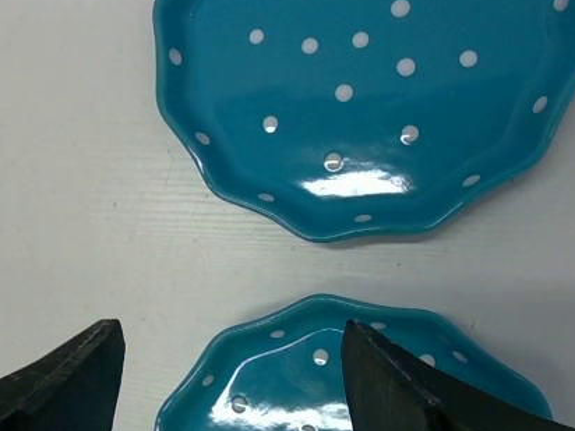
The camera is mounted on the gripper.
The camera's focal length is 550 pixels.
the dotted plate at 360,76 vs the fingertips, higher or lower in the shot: higher
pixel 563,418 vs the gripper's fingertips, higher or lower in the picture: lower
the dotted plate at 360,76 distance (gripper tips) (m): 0.162
